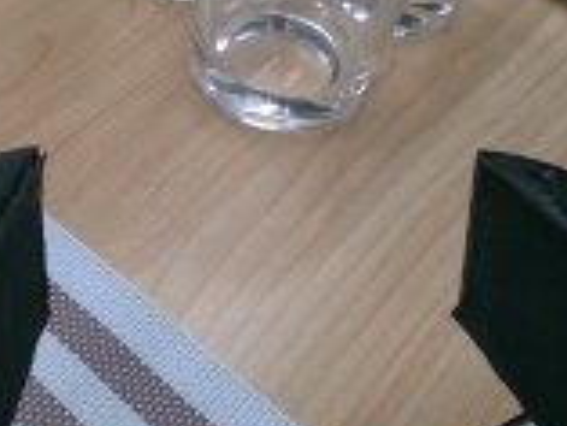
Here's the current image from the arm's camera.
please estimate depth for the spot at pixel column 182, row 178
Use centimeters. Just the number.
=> 24.4
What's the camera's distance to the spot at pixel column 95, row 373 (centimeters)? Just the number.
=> 19.7
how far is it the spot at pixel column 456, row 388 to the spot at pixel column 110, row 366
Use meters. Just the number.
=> 0.092
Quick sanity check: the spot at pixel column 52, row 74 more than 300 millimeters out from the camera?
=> no
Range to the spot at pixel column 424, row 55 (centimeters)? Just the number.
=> 30.9
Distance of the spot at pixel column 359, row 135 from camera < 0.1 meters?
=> no
